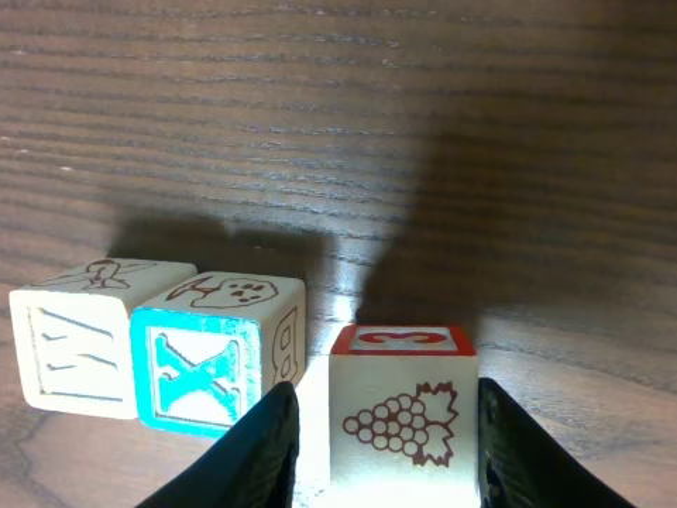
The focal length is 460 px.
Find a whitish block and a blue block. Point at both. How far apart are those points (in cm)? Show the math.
Whitish block: at (69, 309), depth ~ 10.1 cm
Blue block: at (195, 350), depth ~ 9.7 cm
Difference across the image ~ 3.1 cm
Depth difference = 10.1 - 9.7 = 0.4 cm
Straight-line distance = sqrt(difference across the image**2 + depth difference**2) = sqrt(3.1**2 + 0.4**2) = 3.1 cm
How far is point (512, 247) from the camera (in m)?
0.112
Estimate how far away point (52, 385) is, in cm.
10.6
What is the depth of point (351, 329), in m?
0.110
